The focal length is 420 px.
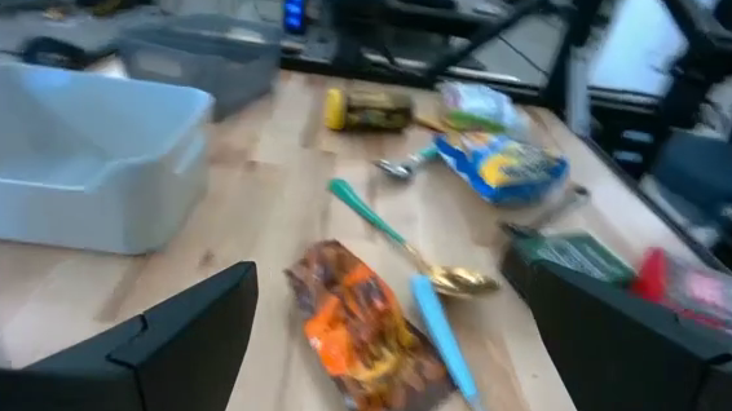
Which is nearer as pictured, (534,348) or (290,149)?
(534,348)

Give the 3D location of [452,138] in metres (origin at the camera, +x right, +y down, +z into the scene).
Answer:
(0.093, -0.072, 0.457)

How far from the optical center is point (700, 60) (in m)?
0.705

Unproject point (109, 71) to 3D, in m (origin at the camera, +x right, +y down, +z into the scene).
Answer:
(-0.359, -0.187, 0.572)

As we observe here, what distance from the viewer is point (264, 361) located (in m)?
0.245

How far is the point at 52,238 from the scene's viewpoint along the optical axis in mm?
269

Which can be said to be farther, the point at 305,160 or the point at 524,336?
the point at 305,160

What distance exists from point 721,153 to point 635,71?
2830 millimetres

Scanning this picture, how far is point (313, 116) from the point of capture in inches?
21.90

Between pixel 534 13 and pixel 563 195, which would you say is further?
pixel 534 13

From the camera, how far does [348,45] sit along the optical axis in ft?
2.300

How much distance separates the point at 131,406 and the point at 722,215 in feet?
5.969

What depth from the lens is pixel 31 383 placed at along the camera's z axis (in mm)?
41

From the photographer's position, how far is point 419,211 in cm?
40.4

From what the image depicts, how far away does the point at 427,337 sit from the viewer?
10.76 inches

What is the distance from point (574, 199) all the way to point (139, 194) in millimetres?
433

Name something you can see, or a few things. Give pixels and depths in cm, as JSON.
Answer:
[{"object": "orange-brown snack packet", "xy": [366, 330], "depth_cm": 25.0}]

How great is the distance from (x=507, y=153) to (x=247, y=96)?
331 mm
